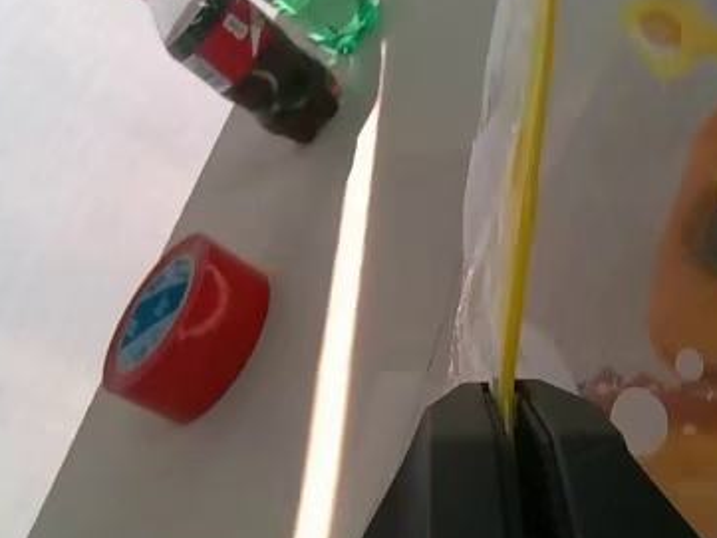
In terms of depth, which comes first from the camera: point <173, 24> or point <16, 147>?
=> The nearer one is point <173, 24>.
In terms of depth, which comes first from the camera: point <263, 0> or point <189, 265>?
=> The nearer one is point <189, 265>.
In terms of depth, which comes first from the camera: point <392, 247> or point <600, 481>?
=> The nearer one is point <600, 481>.
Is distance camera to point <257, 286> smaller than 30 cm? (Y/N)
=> N
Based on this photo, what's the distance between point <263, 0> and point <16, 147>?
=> About 36.4 cm apart.
